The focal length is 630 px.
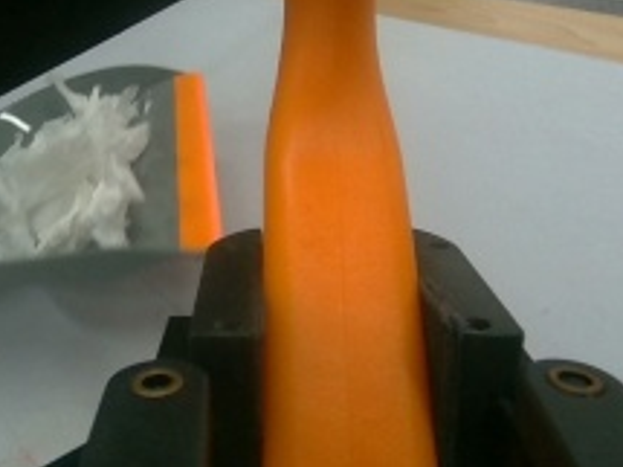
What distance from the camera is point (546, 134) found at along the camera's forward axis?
36.4cm

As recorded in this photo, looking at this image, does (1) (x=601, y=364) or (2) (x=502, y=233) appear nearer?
(1) (x=601, y=364)

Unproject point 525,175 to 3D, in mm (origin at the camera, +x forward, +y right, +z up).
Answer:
(340, 112, 30)

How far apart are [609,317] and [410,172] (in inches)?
5.32

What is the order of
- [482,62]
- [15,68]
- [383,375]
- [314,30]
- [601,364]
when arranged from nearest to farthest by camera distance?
[383,375]
[314,30]
[601,364]
[482,62]
[15,68]

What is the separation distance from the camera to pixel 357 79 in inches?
4.32

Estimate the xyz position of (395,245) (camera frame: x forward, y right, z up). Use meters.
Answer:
(0.092, 0.012, -0.002)

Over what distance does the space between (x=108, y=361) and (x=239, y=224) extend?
0.104m

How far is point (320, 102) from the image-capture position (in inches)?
4.19

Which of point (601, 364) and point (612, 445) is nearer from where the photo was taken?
point (612, 445)

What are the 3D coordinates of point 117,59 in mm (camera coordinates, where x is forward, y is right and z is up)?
(547, -171, 153)

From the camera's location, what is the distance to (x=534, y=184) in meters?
0.334

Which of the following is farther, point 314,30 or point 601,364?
point 601,364

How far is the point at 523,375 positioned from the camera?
74 mm

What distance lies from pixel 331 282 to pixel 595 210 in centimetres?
26.2

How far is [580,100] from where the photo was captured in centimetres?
38.4

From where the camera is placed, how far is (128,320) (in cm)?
30.8

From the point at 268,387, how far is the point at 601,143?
32.0cm

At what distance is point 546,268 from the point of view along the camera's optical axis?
290 millimetres

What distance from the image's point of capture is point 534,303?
275 millimetres

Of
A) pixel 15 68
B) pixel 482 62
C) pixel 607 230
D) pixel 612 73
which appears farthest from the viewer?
pixel 15 68

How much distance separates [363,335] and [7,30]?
1.193 metres

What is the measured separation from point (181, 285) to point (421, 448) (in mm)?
254
